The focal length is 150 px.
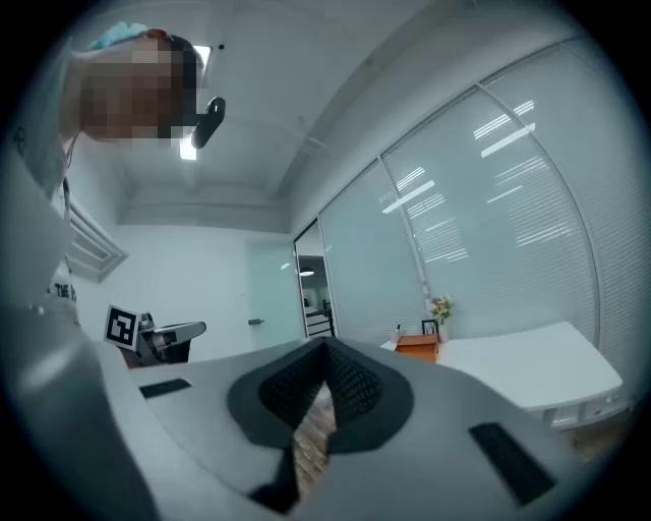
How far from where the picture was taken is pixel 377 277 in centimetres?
134.6

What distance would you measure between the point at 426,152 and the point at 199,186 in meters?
3.598

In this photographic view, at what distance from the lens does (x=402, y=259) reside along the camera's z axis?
1.155 meters

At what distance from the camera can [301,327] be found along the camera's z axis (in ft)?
8.202

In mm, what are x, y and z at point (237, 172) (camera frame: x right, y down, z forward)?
(-1686, -1672, 2441)

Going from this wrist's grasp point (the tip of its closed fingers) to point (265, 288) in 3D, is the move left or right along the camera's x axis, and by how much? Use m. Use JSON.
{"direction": "left", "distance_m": 0.981}

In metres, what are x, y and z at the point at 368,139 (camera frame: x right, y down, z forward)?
(0.463, -1.318, 1.392)

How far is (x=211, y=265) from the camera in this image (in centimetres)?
206.1

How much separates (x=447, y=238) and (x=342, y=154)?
5.359 feet

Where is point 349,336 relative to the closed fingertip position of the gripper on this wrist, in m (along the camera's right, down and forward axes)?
(0.266, 0.800, 1.503)

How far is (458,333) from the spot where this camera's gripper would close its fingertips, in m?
1.164

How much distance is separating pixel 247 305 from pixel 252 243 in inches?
41.49

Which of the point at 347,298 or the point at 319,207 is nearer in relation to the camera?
the point at 347,298

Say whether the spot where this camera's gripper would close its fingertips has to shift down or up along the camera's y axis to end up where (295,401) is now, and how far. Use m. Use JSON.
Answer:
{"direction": "down", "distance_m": 0.031}

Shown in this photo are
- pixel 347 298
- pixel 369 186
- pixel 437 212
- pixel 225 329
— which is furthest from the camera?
pixel 225 329

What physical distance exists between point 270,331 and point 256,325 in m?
0.229

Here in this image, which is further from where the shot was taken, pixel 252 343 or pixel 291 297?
pixel 291 297

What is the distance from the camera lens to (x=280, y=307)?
2409 mm

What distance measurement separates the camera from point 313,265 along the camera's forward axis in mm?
3158

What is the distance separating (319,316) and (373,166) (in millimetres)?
2632

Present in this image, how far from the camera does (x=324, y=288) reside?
3.122m

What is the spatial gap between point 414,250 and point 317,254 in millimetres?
2352

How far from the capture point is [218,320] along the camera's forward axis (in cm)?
188.1

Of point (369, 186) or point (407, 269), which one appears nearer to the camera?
point (407, 269)

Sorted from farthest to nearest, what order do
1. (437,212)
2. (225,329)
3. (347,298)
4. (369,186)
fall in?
(225,329), (347,298), (369,186), (437,212)

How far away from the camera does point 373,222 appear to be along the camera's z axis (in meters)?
1.395

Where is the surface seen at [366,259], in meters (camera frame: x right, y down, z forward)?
(0.391, -0.004, 1.456)
